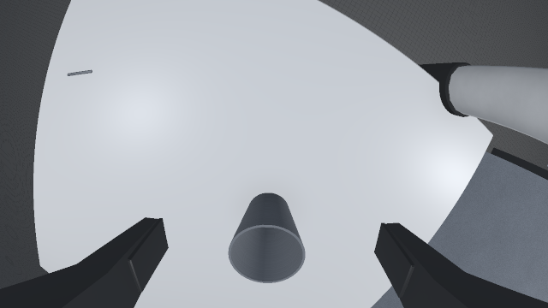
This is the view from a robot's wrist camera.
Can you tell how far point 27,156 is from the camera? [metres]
Estimated at 1.344 metres.

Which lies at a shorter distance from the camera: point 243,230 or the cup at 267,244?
point 243,230

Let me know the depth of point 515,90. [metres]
0.174 metres or so.

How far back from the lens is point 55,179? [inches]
About 14.9 inches from the camera.

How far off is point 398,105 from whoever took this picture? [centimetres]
34.3 centimetres from the camera.

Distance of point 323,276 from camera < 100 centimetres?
yes

